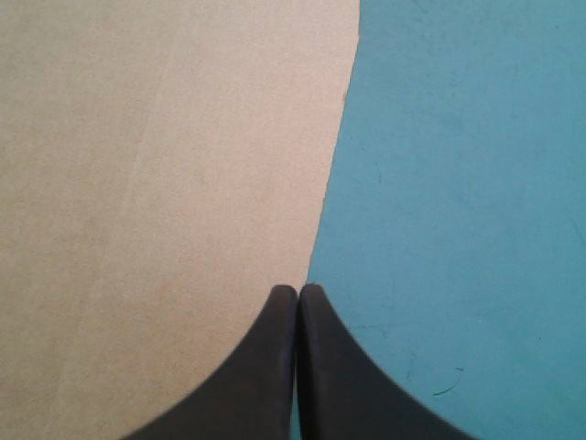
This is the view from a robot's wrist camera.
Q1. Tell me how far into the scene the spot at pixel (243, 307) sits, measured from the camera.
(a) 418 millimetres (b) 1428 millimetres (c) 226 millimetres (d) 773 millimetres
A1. c

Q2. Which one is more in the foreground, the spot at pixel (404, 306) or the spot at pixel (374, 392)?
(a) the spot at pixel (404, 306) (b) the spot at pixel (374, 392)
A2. b

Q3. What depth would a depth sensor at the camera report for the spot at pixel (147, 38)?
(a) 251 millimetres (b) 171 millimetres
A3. a

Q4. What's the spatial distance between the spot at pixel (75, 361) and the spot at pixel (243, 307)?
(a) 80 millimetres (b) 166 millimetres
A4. a

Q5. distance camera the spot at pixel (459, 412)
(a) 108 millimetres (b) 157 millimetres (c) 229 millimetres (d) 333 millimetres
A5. c

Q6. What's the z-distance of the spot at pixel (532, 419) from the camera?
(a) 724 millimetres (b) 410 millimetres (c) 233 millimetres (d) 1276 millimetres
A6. c

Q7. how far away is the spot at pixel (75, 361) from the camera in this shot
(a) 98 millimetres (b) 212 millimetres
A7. b

